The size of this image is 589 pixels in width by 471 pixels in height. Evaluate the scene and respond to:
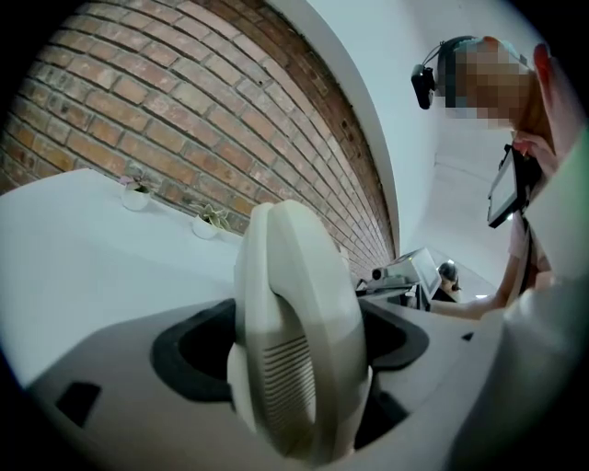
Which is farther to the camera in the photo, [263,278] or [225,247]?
[225,247]

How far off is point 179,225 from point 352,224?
34.47 inches

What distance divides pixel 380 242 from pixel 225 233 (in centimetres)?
156.5

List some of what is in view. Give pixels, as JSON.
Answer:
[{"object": "handset", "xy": [297, 309]}]

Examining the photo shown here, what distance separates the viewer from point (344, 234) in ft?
2.830

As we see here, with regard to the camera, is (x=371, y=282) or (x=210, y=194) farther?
(x=210, y=194)

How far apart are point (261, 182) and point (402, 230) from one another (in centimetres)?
160.5

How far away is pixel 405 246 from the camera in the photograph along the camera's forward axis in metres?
1.962

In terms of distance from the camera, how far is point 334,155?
536mm

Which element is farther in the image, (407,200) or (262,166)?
(407,200)

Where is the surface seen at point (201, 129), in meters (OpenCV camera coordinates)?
(-0.236, -0.266, 0.261)

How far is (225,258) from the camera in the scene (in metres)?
0.288

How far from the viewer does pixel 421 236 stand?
2025 mm

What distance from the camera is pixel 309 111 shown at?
389 millimetres

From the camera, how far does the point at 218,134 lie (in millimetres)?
292

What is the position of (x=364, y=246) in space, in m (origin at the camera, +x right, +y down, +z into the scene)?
(0.630, 0.104, 1.171)

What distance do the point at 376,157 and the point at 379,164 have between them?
0.159 feet

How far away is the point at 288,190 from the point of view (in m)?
0.494
